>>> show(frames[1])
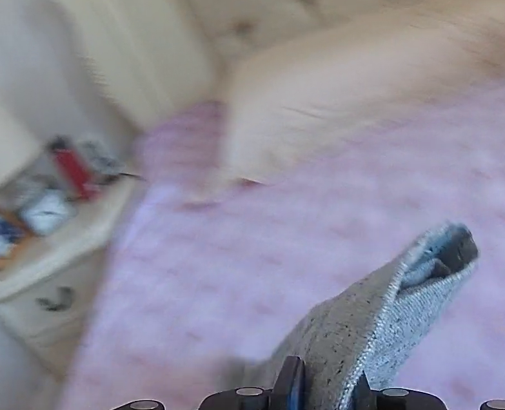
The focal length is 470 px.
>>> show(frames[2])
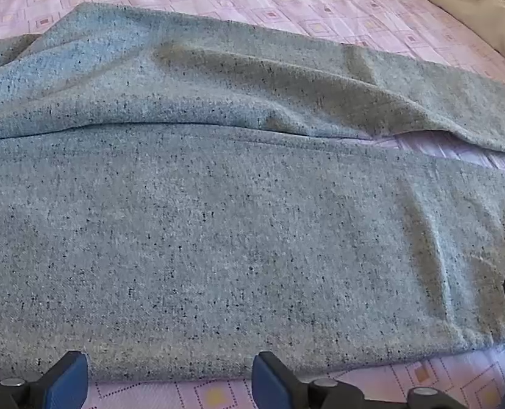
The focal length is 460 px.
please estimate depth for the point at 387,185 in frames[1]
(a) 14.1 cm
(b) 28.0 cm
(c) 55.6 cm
(c)

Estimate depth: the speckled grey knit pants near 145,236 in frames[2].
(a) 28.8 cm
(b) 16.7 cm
(a)

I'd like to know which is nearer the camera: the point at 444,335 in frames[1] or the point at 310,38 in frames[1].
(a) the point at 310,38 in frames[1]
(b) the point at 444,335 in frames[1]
(b)

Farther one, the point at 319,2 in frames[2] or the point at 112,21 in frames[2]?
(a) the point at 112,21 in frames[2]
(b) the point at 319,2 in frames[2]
(b)

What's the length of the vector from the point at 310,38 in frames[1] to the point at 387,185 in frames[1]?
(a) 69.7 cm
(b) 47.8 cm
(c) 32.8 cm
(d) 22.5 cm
(b)

